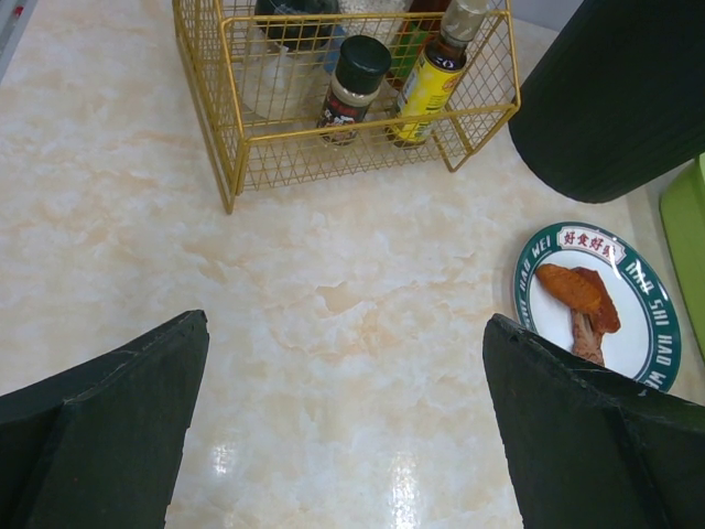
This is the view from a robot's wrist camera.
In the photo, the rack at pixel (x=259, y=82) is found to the left of the gripper.
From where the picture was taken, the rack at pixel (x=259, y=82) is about forty-two centimetres away.
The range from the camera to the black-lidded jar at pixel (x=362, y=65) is thirty-six centimetres.
